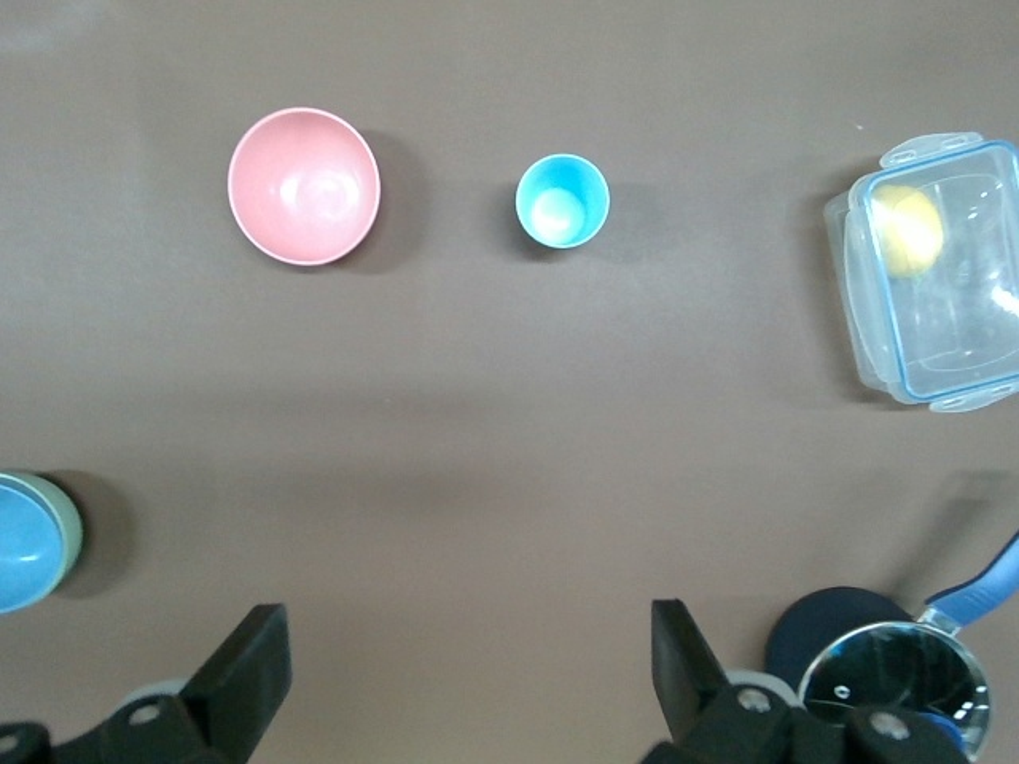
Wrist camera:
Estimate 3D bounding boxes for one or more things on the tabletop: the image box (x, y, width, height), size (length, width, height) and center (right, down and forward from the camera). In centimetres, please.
1. pink bowl: [228, 108, 153, 158], [13.4, 12.8, 4.6], [-18.5, -17.8, 57.0] cm
2. blue cup: [516, 154, 94, 94], [7.7, 7.2, 4.7], [4.8, -16.4, 56.6] cm

